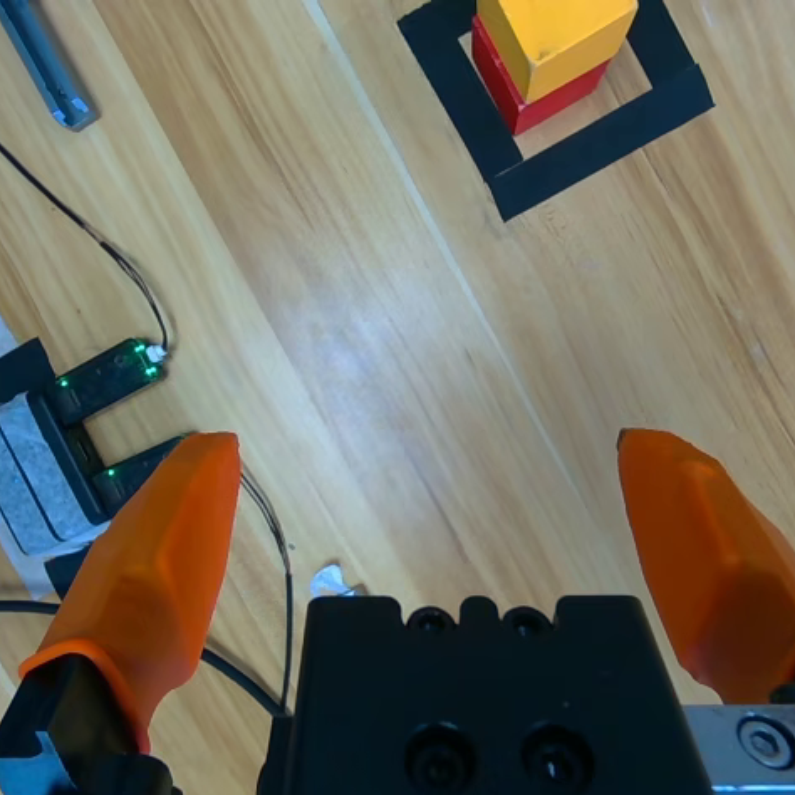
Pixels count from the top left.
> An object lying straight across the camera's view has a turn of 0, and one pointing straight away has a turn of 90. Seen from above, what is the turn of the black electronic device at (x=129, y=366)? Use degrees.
25 degrees
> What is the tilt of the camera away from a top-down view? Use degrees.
9 degrees
